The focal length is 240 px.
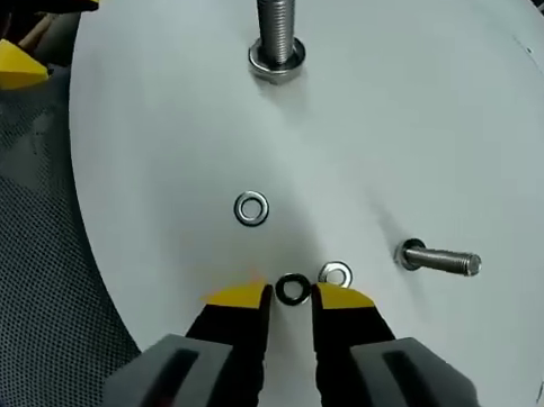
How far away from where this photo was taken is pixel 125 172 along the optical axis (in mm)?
142

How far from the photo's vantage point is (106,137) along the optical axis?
146 mm

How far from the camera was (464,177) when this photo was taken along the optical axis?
12.9cm

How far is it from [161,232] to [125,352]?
0.10m

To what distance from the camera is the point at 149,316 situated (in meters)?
0.13

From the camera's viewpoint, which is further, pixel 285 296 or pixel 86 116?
pixel 86 116

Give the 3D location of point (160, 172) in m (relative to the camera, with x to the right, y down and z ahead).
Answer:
(-0.072, -0.019, 0.140)

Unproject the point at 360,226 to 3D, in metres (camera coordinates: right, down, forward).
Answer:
(0.051, 0.014, 0.130)

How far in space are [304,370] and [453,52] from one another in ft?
0.95

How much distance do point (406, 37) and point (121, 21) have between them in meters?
0.29

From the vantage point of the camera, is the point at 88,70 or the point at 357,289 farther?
the point at 88,70

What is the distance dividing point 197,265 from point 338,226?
0.278 ft

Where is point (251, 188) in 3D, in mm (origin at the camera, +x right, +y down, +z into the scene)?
(-12, -9, 136)

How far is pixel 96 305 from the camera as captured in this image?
0.13 metres

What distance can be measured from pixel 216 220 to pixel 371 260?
0.09 meters

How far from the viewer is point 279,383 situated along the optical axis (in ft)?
0.40

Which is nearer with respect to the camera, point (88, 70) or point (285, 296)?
point (285, 296)

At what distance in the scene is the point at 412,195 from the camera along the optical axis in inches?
5.13

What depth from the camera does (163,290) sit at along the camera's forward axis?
0.13 meters

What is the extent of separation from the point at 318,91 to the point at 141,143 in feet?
0.41

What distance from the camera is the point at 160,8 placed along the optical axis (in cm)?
16.2
